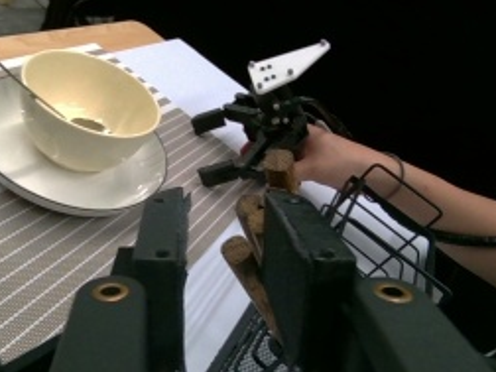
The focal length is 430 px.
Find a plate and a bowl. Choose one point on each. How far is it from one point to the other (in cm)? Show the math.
Plate: at (89, 195), depth ≈ 37.0 cm
Bowl: at (77, 81), depth ≈ 40.4 cm
Gap across the image ≈ 11.0 cm
Depth gap = 40.4 - 37.0 = 3.4 cm
Total distance = √(gap across the image² + depth gap²) = √(11.0² + 3.4²) = 11.5 cm
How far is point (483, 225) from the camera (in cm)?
43.4
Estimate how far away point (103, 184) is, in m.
0.387
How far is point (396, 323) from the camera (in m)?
0.063
